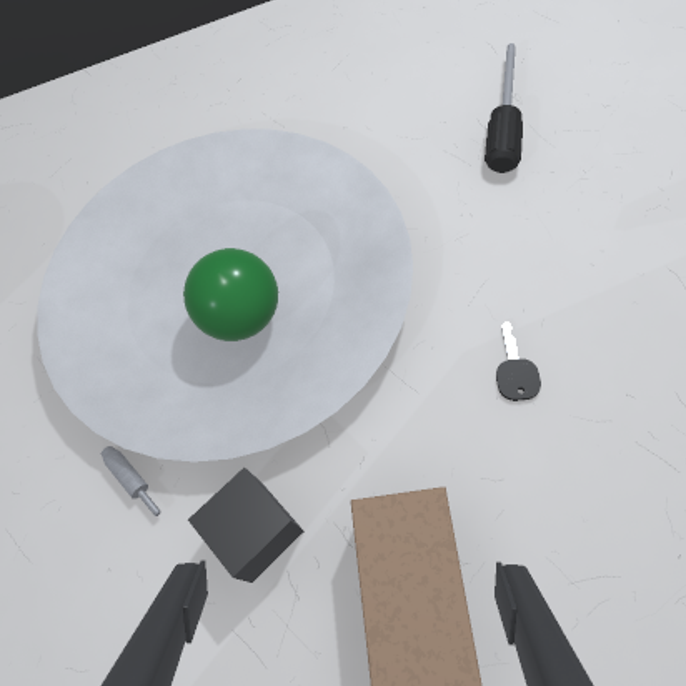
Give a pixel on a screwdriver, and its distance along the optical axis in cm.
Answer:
(505, 125), 41.6 cm

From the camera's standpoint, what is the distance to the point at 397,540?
29.2 centimetres

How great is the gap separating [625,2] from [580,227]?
23.0 cm

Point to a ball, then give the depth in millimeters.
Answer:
[230, 295], 347 millimeters

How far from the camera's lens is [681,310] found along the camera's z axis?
369 mm

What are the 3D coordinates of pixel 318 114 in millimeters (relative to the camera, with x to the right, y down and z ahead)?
(-19, -180, 473)

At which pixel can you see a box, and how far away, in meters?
(417, 621), 0.277 meters

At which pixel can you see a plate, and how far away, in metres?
(144, 327), 0.407 metres

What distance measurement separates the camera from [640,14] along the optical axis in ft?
1.565

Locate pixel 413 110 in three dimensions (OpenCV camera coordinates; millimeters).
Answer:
(55, -179, 463)

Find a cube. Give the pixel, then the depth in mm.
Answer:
(245, 526), 311 mm

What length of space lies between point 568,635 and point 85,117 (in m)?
0.502

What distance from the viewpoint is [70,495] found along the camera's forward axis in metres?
0.369

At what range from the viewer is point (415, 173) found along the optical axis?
437 millimetres

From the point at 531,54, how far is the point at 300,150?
206 millimetres

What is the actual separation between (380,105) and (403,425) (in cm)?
25.7

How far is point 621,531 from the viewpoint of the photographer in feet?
1.060

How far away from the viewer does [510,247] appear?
15.84 inches

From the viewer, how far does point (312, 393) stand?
36.0cm

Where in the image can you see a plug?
[129, 477]
